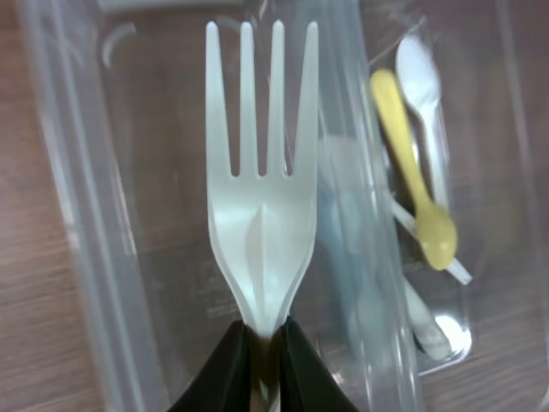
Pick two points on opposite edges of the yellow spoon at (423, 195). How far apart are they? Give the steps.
Actual size ~ 15.7 cm
Endpoints: (382, 70), (447, 265)
Size in the image = sqrt((447 - 382)**2 + (265 - 70)**2) = 206 px
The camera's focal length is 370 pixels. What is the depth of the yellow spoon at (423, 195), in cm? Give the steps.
Distance from the camera = focal length * actual size / size in the image = 370 * 15.7 / 206 = 28.2 cm
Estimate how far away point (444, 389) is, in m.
0.302
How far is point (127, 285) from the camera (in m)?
0.241
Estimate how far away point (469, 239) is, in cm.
30.8
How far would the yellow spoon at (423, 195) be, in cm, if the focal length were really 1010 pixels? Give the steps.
Distance from the camera = focal length * actual size / size in the image = 1010 * 15.7 / 206 = 77.0 cm
